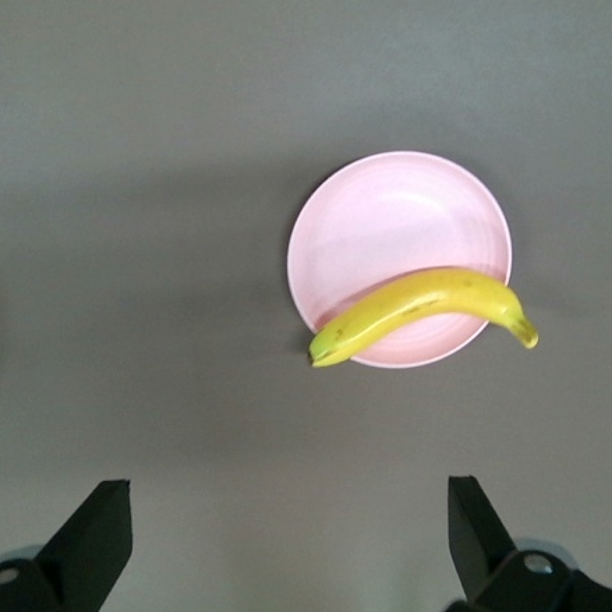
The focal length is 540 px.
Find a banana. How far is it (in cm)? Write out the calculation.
Pixel: (420, 310)
Edges: (328, 322), (521, 304)
Span in pixels = √((521 − 328)² + (322 − 304)²) = 194 px
True span ≈ 16.5 cm
Depth = focal length × true span ÷ span in pixels = 540 × 16.5 ÷ 194 = 45.9 cm
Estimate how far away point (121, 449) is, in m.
0.569
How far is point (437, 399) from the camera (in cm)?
54.3
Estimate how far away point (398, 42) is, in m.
0.446
